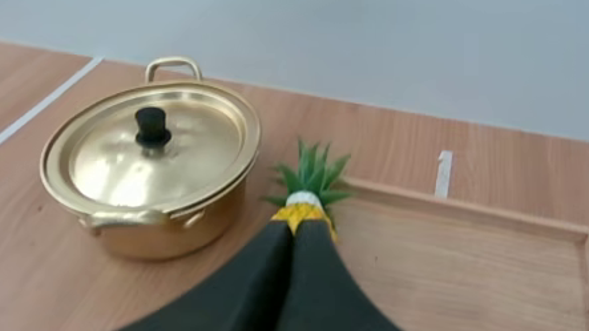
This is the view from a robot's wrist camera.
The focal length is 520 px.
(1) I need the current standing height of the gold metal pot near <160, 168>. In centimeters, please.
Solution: 10
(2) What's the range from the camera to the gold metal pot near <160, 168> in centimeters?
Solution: 39
